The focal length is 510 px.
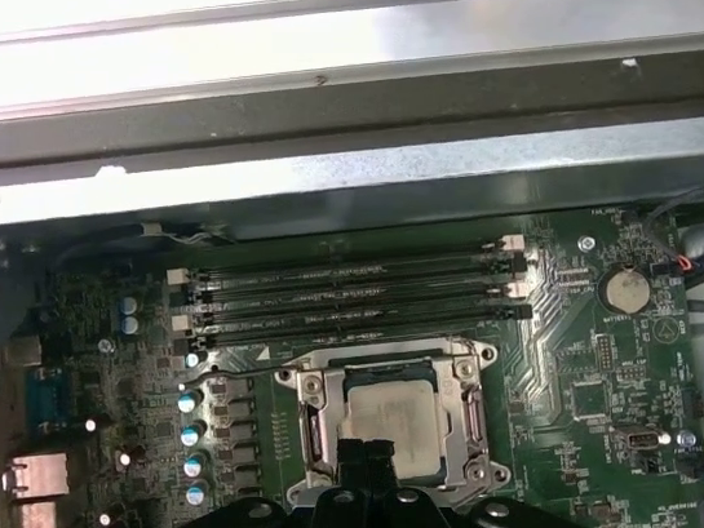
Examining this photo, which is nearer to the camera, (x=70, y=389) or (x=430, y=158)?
(x=430, y=158)

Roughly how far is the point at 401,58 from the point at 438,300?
130 mm

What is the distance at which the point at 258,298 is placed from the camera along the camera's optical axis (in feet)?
0.78

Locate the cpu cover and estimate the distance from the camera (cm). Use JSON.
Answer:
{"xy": [474, 418], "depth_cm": 23.1}

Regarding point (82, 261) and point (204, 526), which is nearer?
point (204, 526)

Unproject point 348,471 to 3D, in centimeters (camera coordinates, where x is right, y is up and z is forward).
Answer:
(-0.1, -5.4, 13.3)

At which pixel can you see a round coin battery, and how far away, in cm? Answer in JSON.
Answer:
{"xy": [627, 288], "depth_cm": 23.7}

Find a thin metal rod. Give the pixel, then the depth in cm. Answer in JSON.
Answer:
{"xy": [246, 373], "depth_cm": 23.2}

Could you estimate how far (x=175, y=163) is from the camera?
0.296 ft

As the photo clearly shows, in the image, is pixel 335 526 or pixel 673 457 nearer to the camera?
pixel 335 526

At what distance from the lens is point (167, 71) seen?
0.27 meters

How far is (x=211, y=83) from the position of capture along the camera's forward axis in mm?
267

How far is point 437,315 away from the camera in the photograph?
0.24 meters

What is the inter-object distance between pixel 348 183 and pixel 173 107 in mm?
34

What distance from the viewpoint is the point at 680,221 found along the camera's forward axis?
10.21 inches

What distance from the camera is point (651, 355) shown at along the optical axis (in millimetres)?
242

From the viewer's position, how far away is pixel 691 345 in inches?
9.59

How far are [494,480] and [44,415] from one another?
20.5 centimetres

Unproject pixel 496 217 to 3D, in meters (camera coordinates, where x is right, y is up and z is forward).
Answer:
(0.066, 0.021, 0.238)

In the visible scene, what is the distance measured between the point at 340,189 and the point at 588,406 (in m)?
0.20
